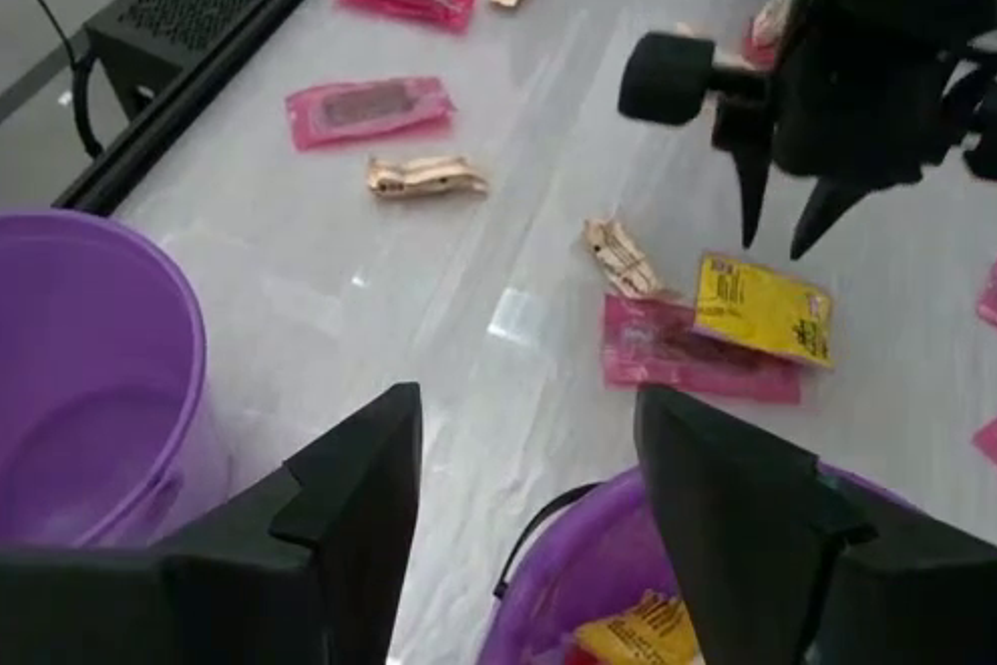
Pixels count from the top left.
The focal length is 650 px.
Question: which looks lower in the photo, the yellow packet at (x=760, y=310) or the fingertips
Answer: the fingertips

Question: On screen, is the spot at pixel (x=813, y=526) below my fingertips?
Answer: yes

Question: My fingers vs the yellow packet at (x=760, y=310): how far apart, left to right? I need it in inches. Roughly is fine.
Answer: right 6 in

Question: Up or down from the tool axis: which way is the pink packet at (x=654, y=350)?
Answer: down

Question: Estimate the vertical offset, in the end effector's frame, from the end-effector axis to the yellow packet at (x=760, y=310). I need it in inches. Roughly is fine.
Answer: down 3 in

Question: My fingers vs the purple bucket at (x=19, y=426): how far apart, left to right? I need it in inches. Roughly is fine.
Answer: left 9 in

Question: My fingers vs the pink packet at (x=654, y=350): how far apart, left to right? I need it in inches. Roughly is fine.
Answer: right 4 in

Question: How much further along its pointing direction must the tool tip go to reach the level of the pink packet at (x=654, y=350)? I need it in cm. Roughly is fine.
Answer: roughly 24 cm

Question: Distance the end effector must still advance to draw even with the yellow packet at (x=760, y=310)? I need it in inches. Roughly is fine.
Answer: roughly 10 in

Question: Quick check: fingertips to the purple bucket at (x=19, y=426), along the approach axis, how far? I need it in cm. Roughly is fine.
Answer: roughly 17 cm

